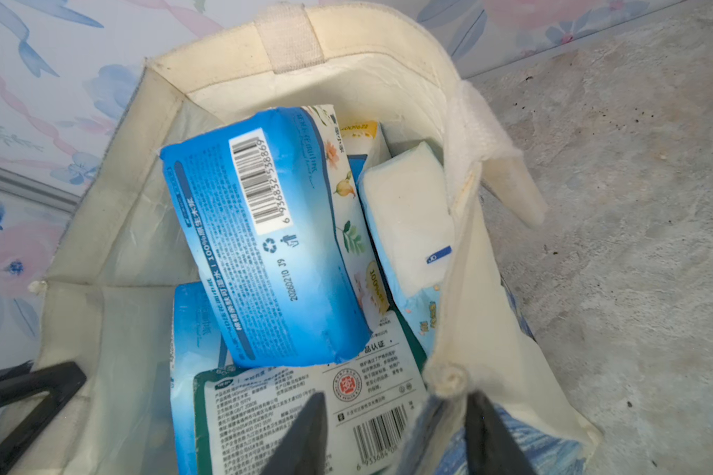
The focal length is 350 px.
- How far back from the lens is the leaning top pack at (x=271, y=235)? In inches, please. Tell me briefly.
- It's 7.6 in away.
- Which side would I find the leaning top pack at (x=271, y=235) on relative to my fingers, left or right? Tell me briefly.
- That's left.
